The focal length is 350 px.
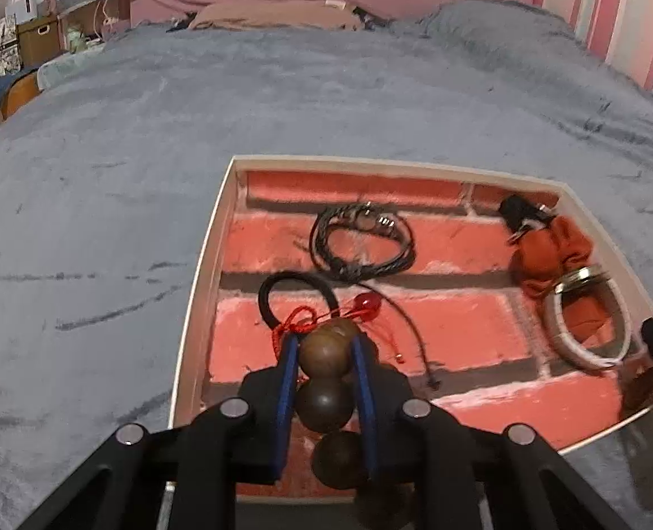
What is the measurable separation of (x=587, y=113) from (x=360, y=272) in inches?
26.92

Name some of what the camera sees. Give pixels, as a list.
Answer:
- wooden bead bracelet (327, 378)

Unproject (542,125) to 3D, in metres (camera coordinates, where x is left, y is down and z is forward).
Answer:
(-0.407, -0.258, 0.524)

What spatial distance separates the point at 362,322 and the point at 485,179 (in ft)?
0.63

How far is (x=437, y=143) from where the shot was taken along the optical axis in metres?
0.40

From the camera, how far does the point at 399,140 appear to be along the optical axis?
38.8 centimetres

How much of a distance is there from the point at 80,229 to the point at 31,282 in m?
0.07

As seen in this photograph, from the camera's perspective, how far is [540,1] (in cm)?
114.7

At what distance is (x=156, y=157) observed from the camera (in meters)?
0.33

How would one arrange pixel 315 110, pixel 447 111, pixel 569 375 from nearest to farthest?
pixel 569 375 < pixel 315 110 < pixel 447 111

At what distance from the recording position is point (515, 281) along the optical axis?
24.0cm

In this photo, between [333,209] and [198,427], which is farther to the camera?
[333,209]

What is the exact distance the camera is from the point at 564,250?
0.739ft

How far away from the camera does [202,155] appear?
333 mm

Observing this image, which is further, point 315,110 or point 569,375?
point 315,110

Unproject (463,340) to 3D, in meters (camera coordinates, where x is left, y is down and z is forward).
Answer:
(-0.085, 0.047, 0.201)

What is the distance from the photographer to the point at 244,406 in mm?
74

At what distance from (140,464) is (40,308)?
0.689ft
